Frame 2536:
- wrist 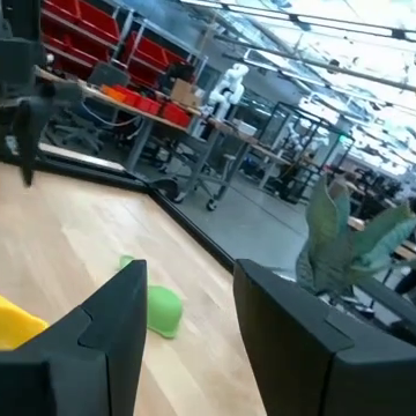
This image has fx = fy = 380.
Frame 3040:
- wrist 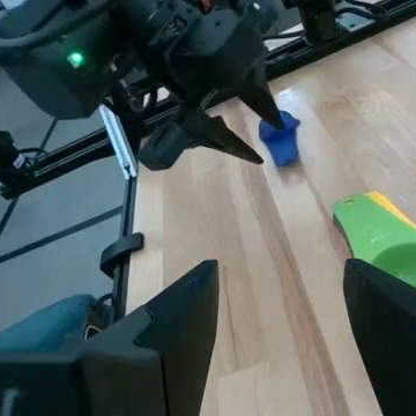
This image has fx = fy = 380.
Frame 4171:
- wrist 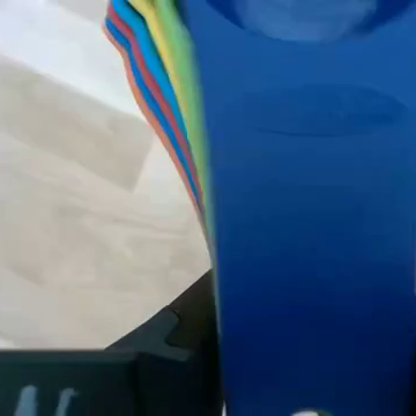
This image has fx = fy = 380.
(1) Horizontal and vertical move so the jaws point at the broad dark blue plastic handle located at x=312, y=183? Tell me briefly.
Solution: Roughly 0.0 inches to the right and 1.5 inches up.
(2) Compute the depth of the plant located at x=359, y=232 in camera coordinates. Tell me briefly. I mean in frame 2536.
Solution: 17.9 inches or so.
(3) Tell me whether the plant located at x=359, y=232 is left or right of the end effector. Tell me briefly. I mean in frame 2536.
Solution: Right, as far as I can tell.
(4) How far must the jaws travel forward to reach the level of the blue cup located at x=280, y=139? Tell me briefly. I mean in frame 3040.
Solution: 15.6 inches.
